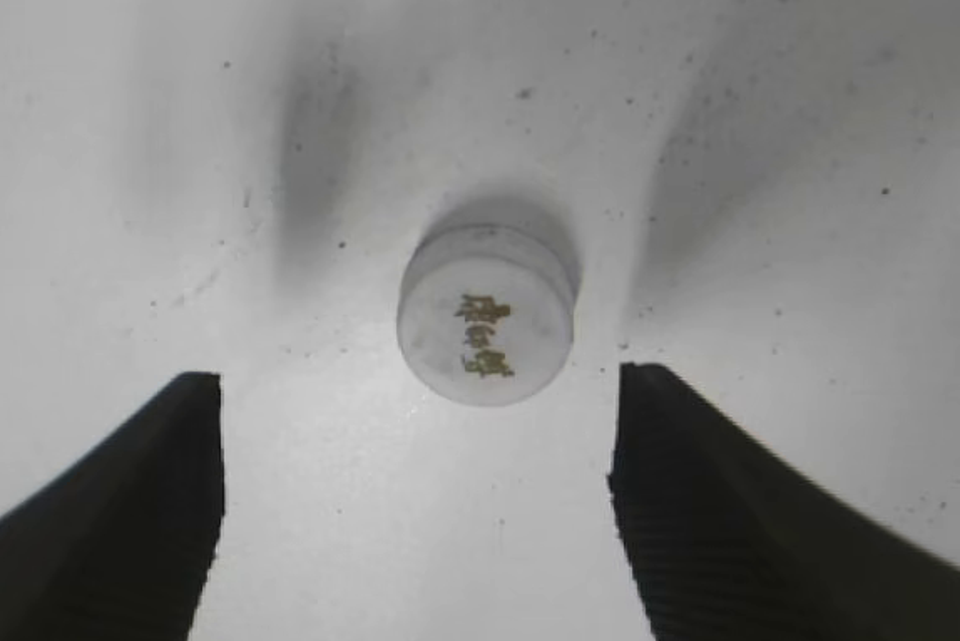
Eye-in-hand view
Question: Give me the side offset to the white cap near x=485, y=308, measured from the fingertips.
Answer: 0.4 inches to the right.

Question: How far forward is the white cap near x=485, y=308, measured from the fingertips along where the gripper points?
Answer: 0.6 inches.

Question: Which one, up or down in the camera frame, makes the tool point straight at the white cap near x=485, y=308?
A) up
B) down
Answer: A) up

